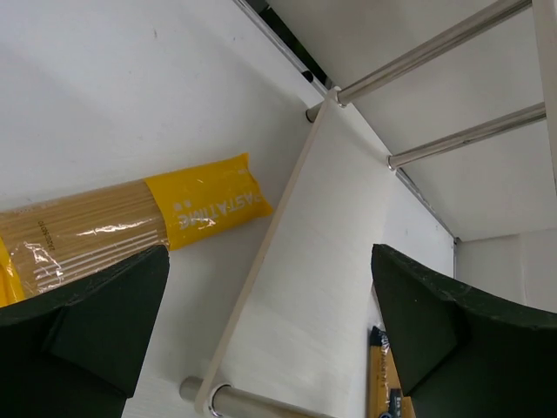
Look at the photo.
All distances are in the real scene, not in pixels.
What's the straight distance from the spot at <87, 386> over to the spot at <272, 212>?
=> 41 centimetres
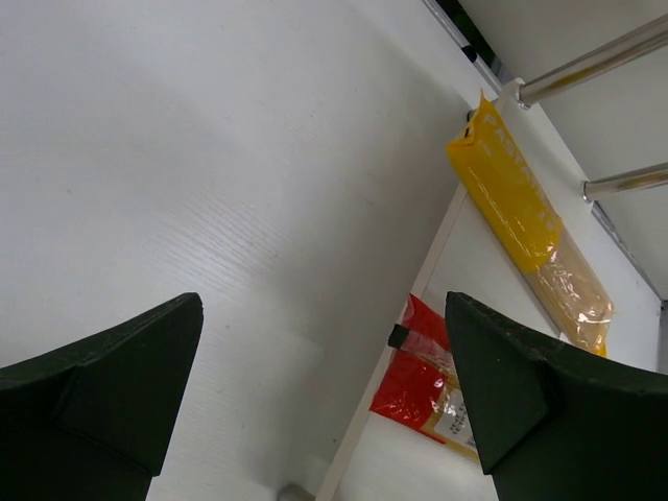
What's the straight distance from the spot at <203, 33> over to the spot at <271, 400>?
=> 29 centimetres
